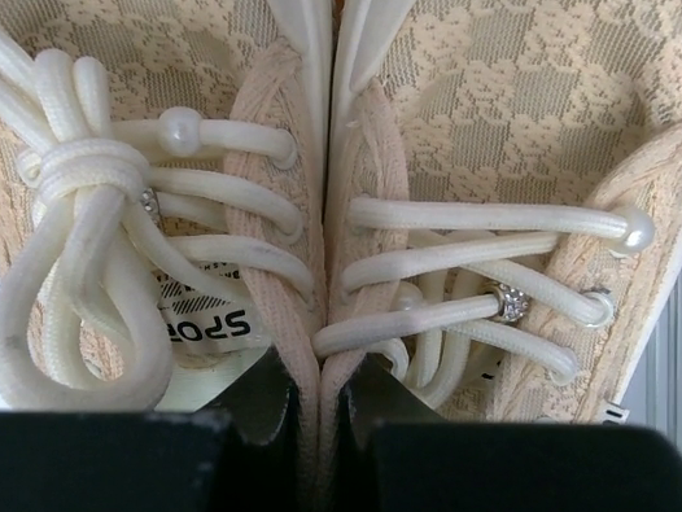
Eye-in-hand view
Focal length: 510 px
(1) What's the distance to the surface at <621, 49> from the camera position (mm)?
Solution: Somewhere near 147 mm.
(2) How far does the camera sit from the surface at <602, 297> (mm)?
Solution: The depth is 125 mm.
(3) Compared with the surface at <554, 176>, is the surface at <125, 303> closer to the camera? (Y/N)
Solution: Y
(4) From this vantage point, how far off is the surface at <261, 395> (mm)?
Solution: The surface at <261, 395> sits about 84 mm away.
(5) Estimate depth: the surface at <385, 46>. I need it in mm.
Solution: It's 142 mm away.
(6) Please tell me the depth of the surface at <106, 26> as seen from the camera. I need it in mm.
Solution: Around 149 mm.
